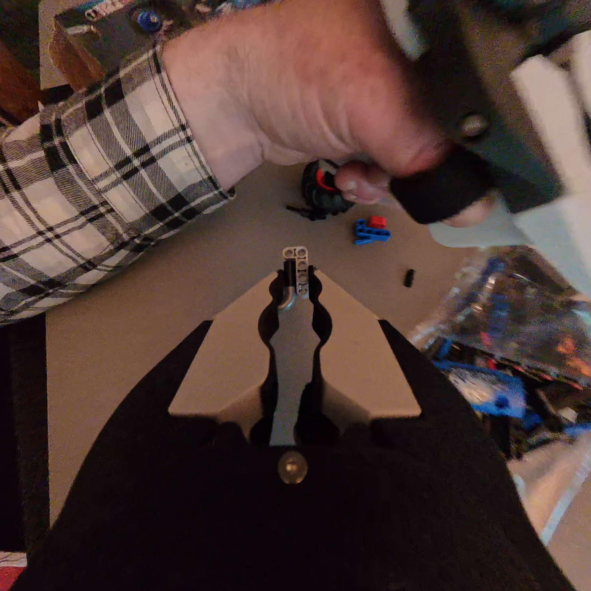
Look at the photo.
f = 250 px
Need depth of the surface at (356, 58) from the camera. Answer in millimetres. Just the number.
86

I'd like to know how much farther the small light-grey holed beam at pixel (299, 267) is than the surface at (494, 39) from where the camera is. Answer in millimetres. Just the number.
76

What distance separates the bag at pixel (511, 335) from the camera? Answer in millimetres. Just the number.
182

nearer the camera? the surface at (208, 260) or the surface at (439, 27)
surface at (439, 27)

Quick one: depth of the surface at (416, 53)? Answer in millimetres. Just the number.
74

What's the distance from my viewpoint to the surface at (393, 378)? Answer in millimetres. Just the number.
72

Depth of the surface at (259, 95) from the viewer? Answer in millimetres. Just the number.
109

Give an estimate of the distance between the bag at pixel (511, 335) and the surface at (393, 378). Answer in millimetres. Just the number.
170

